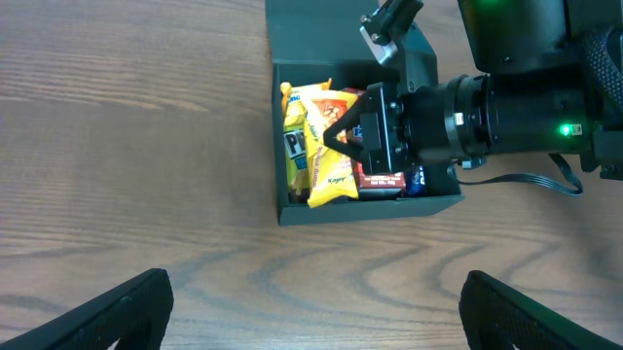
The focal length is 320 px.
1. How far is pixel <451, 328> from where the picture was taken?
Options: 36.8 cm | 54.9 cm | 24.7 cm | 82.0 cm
36.8 cm
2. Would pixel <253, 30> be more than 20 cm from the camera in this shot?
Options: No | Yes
Yes
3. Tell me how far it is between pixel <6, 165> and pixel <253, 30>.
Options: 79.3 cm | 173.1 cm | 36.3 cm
36.3 cm
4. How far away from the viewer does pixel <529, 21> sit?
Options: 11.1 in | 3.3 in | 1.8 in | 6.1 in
6.1 in
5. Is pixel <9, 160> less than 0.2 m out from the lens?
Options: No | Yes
No
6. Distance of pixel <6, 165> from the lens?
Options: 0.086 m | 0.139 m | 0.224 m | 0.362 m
0.362 m
